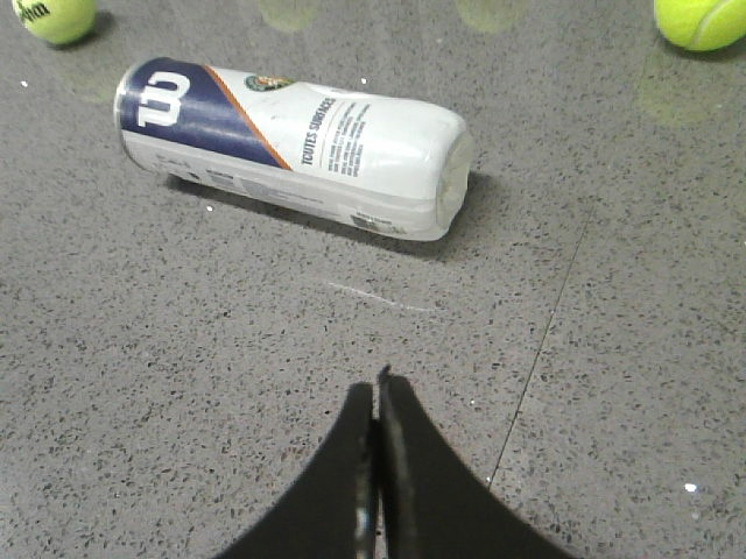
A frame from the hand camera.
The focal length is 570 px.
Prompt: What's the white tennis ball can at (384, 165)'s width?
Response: About 2.7 inches

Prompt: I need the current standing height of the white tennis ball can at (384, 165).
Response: About 3.0 inches

